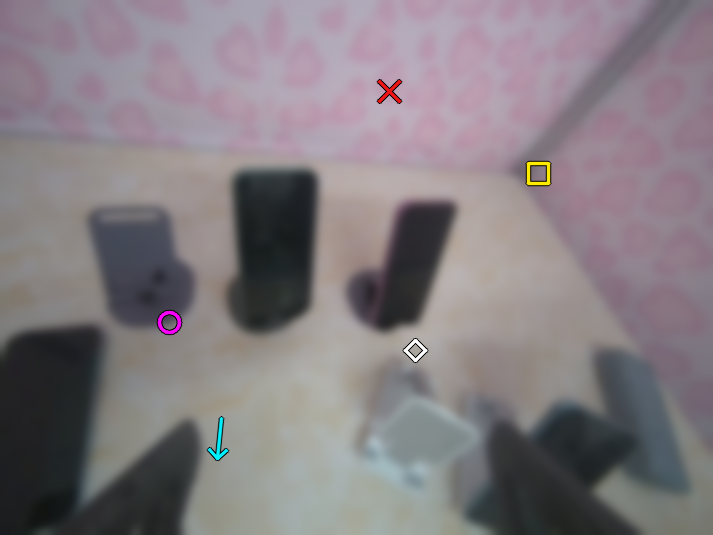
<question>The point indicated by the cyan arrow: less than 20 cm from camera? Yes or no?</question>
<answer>No.</answer>
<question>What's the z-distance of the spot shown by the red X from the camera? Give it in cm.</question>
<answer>About 50.0 cm.</answer>
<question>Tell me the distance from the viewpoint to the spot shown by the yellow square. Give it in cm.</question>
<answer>About 73.0 cm.</answer>
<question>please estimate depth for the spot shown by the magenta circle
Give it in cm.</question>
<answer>About 30.7 cm.</answer>
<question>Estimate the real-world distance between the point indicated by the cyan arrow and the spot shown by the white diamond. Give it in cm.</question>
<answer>About 24.4 cm.</answer>
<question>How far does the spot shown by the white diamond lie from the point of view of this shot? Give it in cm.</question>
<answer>About 38.8 cm.</answer>
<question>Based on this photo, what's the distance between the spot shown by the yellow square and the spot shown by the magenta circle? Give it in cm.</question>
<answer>About 80.1 cm.</answer>
